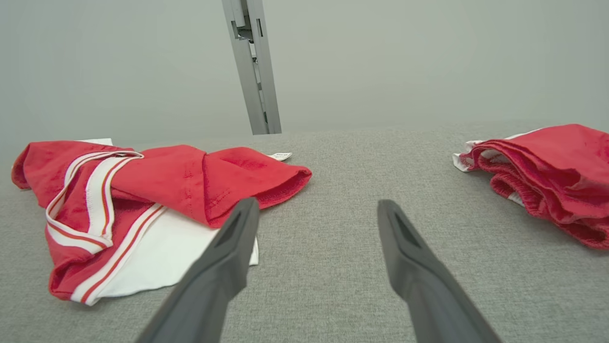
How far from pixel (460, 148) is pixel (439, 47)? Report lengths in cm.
~40.0 centimeters.

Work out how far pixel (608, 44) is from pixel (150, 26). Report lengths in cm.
~100.4 centimeters.

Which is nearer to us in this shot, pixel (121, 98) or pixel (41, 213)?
Pixel (41, 213).

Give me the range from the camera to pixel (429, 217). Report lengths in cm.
~25.7 centimeters.

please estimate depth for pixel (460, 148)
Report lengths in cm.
~35.7 centimeters.

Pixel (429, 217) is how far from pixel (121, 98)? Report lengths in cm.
~77.4 centimeters.

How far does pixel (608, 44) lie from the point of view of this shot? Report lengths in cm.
~63.1 centimeters.

